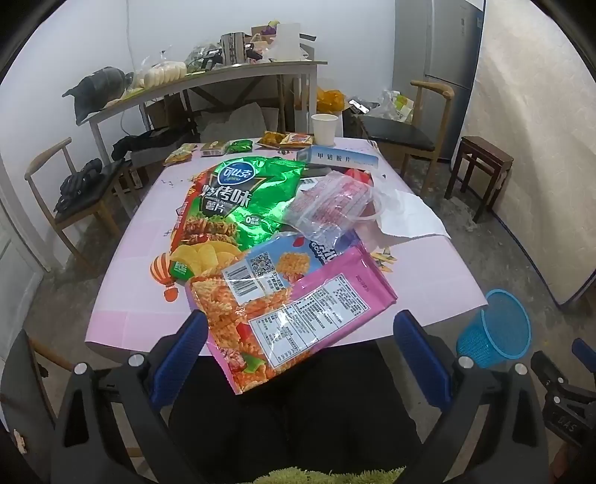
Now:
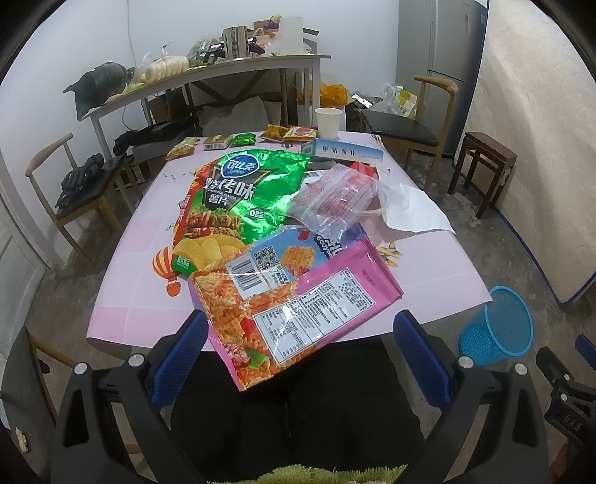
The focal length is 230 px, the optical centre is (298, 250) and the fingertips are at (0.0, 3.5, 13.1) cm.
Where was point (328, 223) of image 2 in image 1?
[323, 229]
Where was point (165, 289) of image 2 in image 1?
[163, 294]
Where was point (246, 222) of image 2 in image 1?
[242, 229]
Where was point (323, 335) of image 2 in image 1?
[318, 340]
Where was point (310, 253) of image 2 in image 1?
[305, 259]
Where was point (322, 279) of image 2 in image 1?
[317, 285]
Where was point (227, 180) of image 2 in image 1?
[223, 187]
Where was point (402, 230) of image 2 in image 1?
[397, 236]
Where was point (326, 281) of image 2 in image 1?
[320, 287]
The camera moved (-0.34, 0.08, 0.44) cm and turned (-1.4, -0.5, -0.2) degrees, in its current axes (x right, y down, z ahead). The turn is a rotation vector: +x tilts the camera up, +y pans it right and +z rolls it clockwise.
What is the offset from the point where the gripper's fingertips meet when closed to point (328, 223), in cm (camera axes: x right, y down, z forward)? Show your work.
Match in image 1: (323, 229)
Lens distortion: small
Without the rotation = (323, 229) rotated by (1.4, 0.5, 0.2) degrees = (325, 223)
Shift in x = 325 - 328 = -3 px, too small to triangulate
Depth by eye ≈ 25.8 cm
Right of the camera ≈ 3.5 cm
Down from the camera ≈ -3.1 cm
From the fingertips = (right, down, depth) - fingertips = (3.5, -3.1, 25.8) - (0.0, 3.5, 13.1) = (3.5, -6.6, 12.7) cm
Between the fingers? no
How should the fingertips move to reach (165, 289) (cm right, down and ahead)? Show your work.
Match in image 1: (163, 294)
Lens distortion: too large to triangulate
Depth by eye ≈ 26.5 cm
Right of the camera ≈ -17.6 cm
Down from the camera ≈ 5.1 cm
From the fingertips = (right, down, depth) - fingertips = (-17.6, 5.1, 26.5) - (0.0, 3.5, 13.1) = (-17.6, 1.6, 13.4) cm
Between the fingers? no
